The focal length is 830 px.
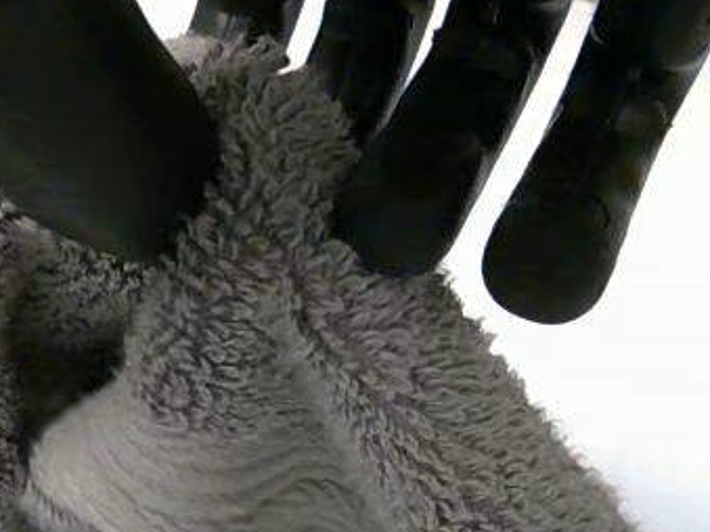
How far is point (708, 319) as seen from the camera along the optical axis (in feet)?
1.300

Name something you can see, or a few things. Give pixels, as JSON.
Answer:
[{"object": "fluffy towel", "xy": [313, 432]}]

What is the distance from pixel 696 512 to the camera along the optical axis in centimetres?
32.0

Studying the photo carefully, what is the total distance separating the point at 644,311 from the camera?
0.398 m

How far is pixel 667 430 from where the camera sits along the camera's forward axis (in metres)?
0.347

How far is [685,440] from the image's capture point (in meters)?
0.343

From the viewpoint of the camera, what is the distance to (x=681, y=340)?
384 millimetres
